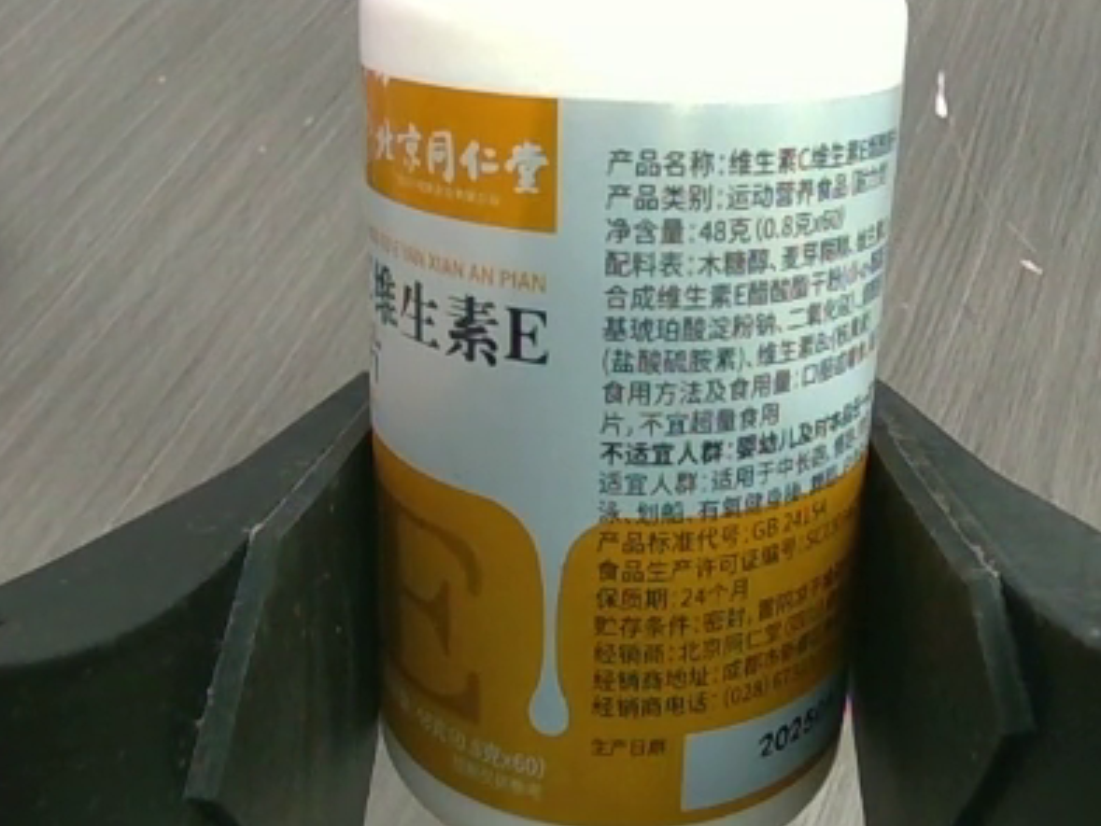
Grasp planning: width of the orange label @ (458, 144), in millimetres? 10 millimetres
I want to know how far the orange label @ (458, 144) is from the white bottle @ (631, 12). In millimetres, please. 17 millimetres
